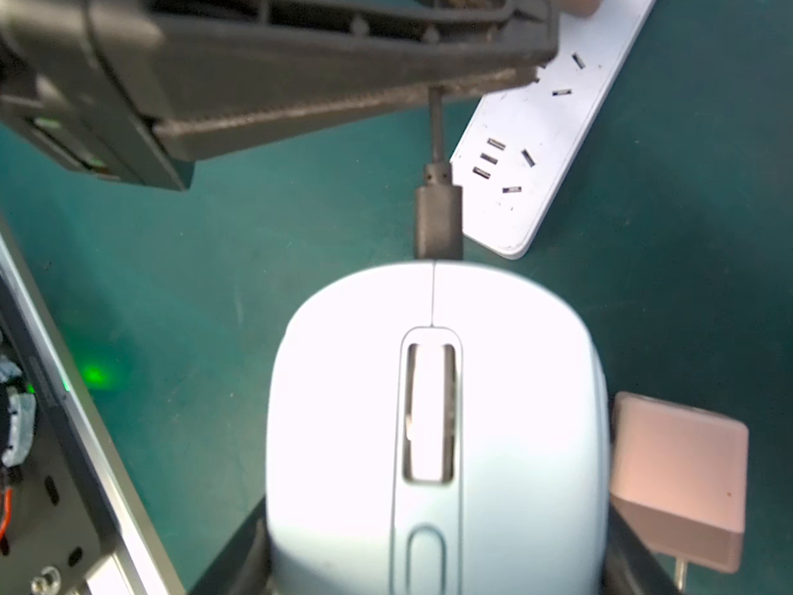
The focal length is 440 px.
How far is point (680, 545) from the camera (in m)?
0.143
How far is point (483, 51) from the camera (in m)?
0.087
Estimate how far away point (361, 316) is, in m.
0.075
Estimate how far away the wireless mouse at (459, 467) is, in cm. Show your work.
Physical size ~ 5.8 cm
Endpoints: (266, 467), (608, 467)
Size in pixels = 608 - 266 = 342 px
Distance from the camera = focal length * physical size / size in pixels = 440 * 5.8 / 342 = 7.5 cm
